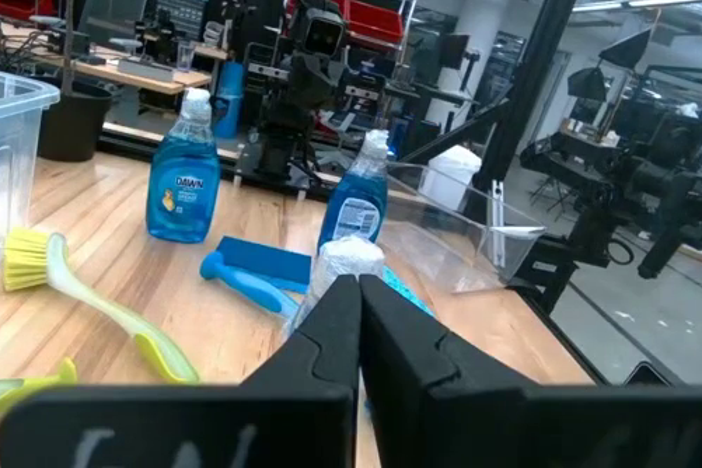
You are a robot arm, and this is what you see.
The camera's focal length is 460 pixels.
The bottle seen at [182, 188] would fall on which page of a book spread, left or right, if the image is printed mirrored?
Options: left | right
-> right
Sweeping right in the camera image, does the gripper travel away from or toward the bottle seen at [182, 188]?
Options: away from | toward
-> away from
